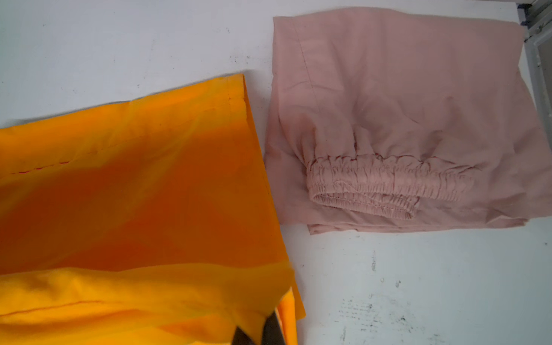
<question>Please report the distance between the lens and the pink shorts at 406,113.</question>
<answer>313 millimeters</answer>
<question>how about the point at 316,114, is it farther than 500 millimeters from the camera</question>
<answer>no</answer>
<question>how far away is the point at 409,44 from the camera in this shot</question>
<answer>332 millimeters</answer>
